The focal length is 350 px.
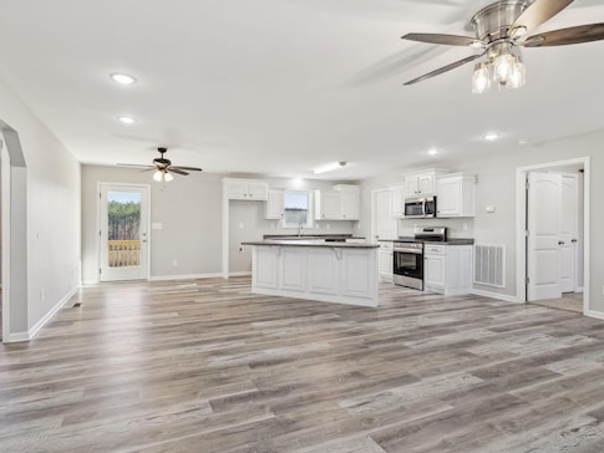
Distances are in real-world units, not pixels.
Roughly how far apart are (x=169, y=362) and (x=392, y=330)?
2459mm

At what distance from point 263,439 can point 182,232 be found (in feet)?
21.2

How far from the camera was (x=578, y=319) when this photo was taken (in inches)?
185

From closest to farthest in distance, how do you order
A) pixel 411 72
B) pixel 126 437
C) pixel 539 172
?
pixel 126 437 < pixel 411 72 < pixel 539 172

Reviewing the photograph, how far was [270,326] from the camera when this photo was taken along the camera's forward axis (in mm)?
4148

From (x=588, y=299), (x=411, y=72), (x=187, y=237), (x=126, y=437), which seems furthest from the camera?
(x=187, y=237)

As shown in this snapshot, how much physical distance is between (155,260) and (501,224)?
6.84 meters

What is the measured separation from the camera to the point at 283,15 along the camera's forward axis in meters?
2.06

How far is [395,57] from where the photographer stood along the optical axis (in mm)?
2610

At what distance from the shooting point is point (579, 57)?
8.83ft

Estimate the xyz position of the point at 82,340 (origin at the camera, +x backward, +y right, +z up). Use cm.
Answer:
(-355, -232, -120)

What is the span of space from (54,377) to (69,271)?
3.57 m

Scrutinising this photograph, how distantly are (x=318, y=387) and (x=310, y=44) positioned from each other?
2481 mm

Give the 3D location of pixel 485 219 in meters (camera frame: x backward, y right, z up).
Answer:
(-6.27, 3.22, 0.12)

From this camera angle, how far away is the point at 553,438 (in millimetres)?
2056

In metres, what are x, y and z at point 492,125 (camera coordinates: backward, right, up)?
(-4.44, 2.37, 1.27)

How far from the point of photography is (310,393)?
8.22ft

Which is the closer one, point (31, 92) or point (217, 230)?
point (31, 92)

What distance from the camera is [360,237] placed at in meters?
9.21

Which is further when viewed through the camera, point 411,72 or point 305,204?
point 305,204

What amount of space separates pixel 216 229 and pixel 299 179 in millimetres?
2503

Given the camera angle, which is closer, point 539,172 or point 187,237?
point 539,172

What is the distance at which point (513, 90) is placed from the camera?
3315 mm
